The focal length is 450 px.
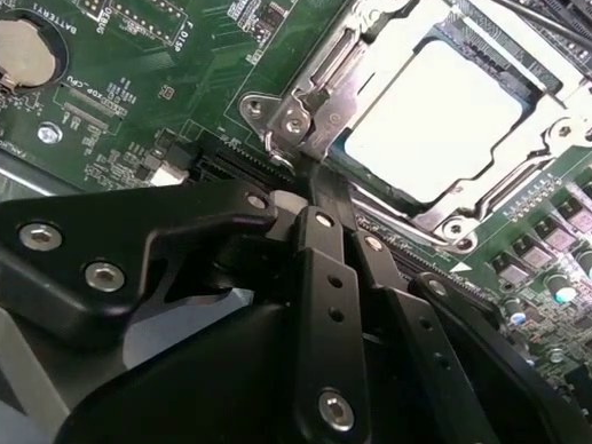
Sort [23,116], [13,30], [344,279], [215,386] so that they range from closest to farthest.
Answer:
[215,386], [344,279], [13,30], [23,116]

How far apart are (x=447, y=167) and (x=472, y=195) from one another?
0.016m

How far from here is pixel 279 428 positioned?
0.206 ft

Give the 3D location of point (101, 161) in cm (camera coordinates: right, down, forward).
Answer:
(-6.9, -2.1, 15.8)

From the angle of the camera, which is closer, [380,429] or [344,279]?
[380,429]

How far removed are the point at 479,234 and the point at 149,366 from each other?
0.143m

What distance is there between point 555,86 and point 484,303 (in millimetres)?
92

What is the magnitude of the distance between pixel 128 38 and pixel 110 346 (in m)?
0.100

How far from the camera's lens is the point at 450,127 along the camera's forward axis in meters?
0.141

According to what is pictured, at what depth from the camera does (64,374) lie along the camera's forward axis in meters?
0.065

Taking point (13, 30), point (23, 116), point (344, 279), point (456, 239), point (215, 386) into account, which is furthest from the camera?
point (456, 239)

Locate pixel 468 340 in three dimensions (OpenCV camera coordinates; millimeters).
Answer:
(40, 27, 105)

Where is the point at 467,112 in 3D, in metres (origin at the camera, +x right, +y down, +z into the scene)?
(0.052, -0.033, 0.138)

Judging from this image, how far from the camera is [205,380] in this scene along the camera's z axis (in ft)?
0.220

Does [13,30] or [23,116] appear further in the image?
[23,116]

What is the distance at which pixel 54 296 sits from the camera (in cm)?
6.5

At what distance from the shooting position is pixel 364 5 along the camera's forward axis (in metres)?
0.123

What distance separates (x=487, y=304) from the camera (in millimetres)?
192

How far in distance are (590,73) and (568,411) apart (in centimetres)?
10.1

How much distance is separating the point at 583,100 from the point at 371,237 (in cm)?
8.1

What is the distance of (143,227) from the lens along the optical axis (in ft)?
0.277

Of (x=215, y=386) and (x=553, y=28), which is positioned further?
(x=553, y=28)

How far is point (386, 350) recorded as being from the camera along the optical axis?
0.300ft
